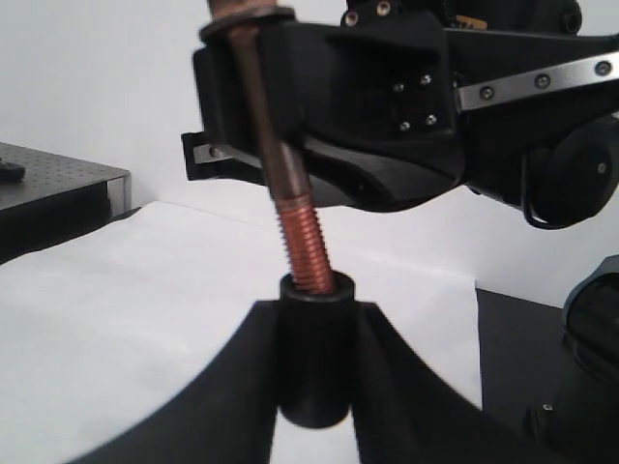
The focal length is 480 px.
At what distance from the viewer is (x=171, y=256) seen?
26.00 inches

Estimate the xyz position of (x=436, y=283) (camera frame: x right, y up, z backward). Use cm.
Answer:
(18.8, -10.8, -71.1)

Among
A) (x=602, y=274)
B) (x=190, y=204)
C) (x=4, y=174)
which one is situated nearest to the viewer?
(x=602, y=274)

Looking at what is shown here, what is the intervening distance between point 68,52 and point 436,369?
73.0cm

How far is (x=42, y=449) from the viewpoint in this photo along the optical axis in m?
0.370

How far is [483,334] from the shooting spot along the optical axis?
0.612m

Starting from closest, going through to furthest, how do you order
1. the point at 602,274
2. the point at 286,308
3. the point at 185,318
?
the point at 286,308
the point at 602,274
the point at 185,318

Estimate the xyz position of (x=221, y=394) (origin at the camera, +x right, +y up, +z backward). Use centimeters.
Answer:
(-1.4, -2.9, -7.6)

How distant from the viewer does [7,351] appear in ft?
1.488

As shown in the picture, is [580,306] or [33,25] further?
[33,25]

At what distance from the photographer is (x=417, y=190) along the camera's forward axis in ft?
0.473

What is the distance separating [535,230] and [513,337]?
0.162 m

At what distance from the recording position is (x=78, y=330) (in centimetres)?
49.3

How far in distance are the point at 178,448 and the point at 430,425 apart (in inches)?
1.35

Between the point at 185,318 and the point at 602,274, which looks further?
the point at 185,318

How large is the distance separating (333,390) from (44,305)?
1.682 feet

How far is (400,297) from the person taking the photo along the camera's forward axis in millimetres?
661

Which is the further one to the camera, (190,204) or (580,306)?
(190,204)

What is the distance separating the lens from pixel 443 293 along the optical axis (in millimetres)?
690

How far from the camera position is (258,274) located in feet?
2.138

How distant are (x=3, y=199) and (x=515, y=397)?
0.669 m

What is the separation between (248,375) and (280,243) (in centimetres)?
66.7

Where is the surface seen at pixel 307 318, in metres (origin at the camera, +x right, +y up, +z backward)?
(-0.001, -0.023, -0.101)
